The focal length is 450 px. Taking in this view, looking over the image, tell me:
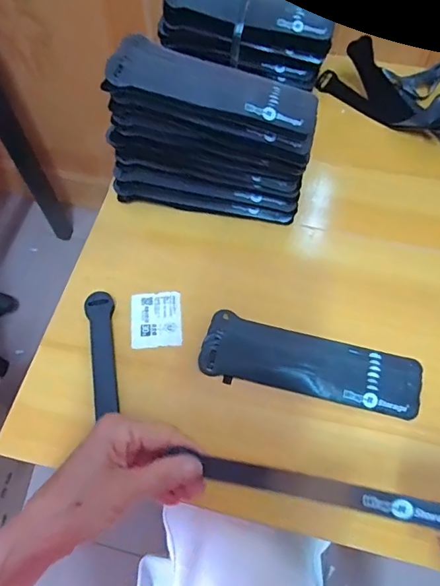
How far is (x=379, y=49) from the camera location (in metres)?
0.640

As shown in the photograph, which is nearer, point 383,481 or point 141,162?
point 383,481

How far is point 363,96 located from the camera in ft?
1.944

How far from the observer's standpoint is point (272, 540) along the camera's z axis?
1.236 feet

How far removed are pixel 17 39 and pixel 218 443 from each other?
0.773 meters

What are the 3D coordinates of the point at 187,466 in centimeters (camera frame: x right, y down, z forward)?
(-2.2, 11.7, 30.4)

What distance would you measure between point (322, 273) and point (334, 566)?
1.928ft

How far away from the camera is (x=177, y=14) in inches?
21.32

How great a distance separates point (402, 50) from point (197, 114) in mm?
373

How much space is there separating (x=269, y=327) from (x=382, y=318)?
125 mm

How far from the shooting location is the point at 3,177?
3.938ft

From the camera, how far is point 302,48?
547 millimetres

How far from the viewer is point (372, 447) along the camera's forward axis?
15.81 inches

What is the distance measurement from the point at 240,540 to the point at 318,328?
0.672 ft

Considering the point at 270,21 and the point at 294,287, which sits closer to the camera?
the point at 294,287

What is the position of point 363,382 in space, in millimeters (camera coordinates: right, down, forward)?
(132, 82, 415)

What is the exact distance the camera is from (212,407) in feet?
1.375

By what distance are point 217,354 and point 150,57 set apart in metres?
0.295

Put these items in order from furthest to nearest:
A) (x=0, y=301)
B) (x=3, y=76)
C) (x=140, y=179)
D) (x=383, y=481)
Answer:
1. (x=0, y=301)
2. (x=3, y=76)
3. (x=140, y=179)
4. (x=383, y=481)

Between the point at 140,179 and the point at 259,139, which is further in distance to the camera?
the point at 140,179

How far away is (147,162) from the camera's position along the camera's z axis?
1.595 ft

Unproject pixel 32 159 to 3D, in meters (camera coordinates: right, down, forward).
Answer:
(-0.400, -0.285, 0.966)

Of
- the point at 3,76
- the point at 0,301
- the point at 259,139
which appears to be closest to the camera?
the point at 259,139
